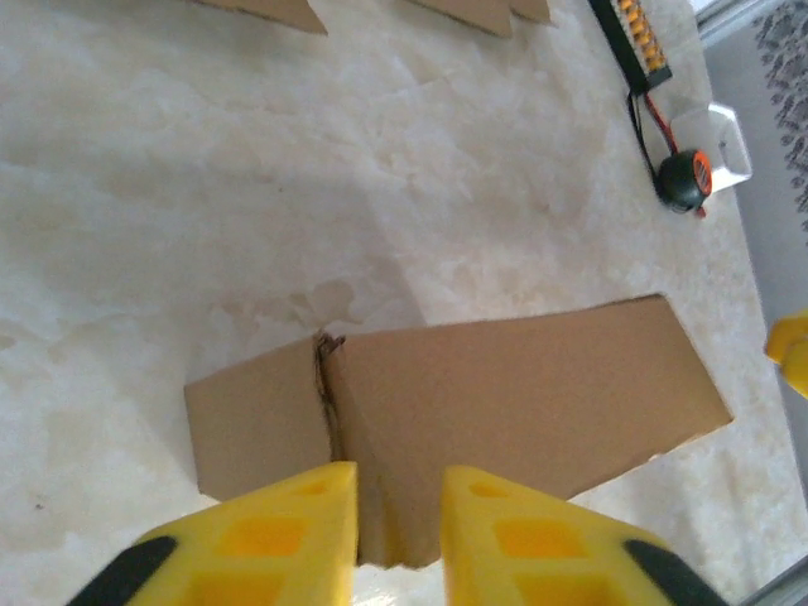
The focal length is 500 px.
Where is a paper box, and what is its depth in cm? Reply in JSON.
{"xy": [557, 403], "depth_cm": 15.1}
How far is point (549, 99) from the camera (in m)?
0.44
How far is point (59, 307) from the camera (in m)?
0.21
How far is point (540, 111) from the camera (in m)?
0.43
